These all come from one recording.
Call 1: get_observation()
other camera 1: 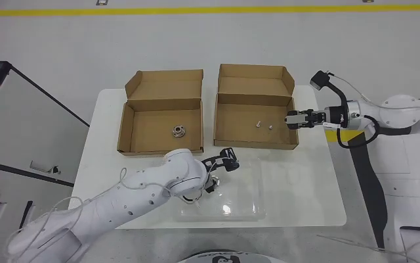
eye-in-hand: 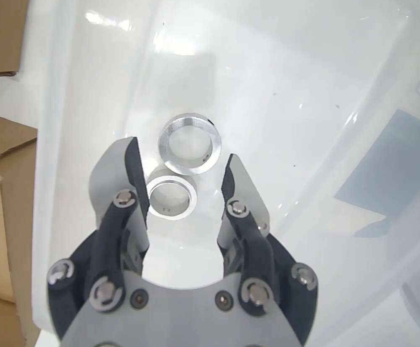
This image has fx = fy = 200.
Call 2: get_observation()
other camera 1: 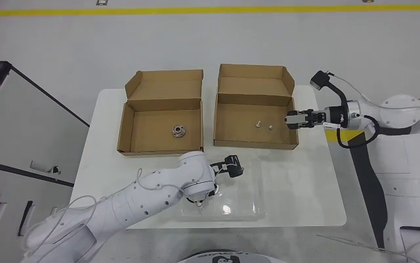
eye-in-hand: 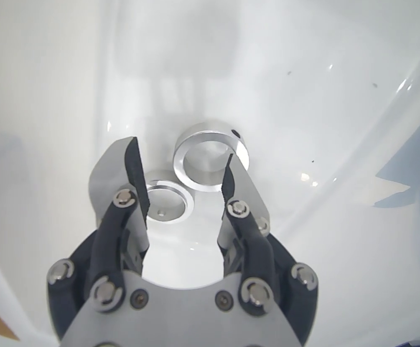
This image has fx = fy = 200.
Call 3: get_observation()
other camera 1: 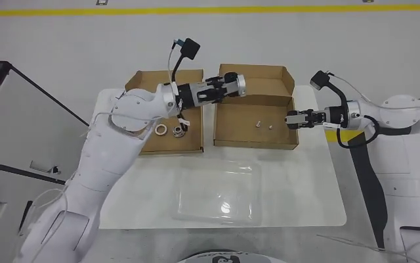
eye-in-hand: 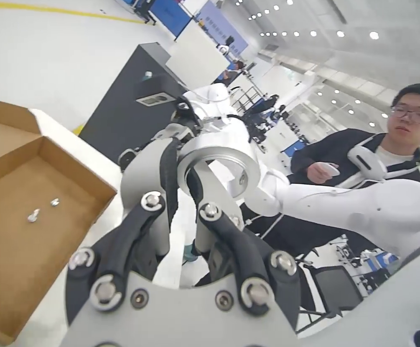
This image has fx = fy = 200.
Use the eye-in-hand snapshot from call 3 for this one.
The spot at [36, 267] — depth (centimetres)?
31.6 centimeters
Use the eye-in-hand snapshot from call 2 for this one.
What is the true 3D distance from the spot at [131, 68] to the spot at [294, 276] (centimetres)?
12.7 centimeters
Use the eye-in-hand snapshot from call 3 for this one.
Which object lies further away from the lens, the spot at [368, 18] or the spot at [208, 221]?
the spot at [368, 18]
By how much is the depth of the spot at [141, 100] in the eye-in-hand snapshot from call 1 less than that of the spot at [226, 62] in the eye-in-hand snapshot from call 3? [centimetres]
86.6 centimeters
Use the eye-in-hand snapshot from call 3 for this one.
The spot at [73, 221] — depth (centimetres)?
41.0 centimeters
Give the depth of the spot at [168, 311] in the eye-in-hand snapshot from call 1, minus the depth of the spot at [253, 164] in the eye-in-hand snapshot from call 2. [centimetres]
-9.4 centimeters
